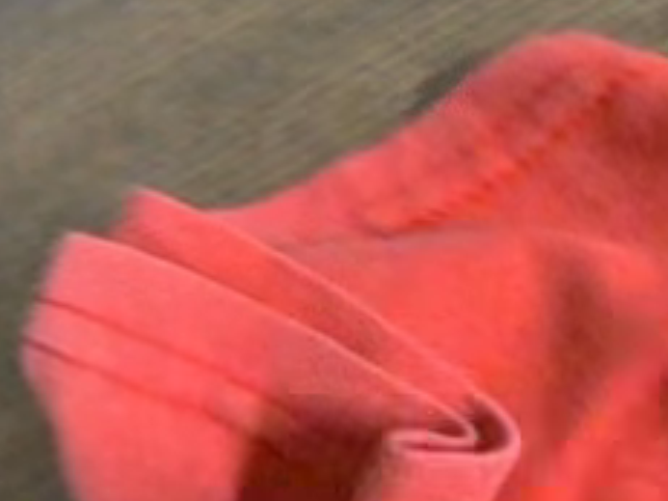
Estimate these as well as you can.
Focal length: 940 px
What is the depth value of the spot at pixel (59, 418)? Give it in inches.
4.6

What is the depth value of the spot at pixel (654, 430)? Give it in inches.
4.4

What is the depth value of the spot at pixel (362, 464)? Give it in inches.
4.2

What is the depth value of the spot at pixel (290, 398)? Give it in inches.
4.4

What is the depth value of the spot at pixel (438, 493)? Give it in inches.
4.1

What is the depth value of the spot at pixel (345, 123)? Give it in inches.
5.7

